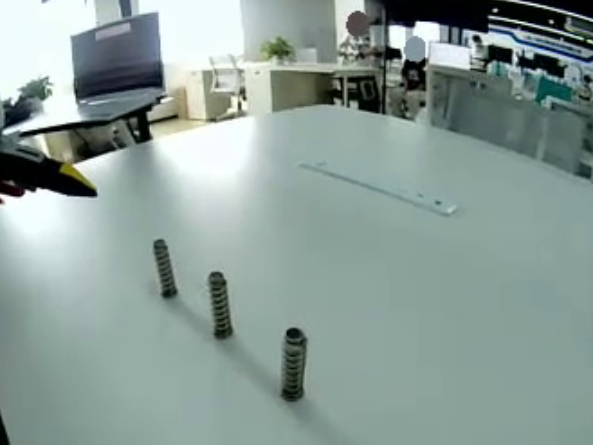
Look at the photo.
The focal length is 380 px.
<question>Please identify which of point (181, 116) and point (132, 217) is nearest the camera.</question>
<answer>Point (132, 217).</answer>
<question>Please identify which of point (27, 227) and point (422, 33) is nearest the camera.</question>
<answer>Point (27, 227).</answer>
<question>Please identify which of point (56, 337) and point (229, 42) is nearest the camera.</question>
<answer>Point (56, 337).</answer>
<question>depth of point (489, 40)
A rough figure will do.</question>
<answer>5.3 meters.</answer>
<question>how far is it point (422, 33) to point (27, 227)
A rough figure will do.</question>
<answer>5.1 meters.</answer>
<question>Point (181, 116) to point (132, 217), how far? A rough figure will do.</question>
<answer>4.6 meters.</answer>
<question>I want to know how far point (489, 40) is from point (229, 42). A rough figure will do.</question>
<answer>4.1 meters.</answer>
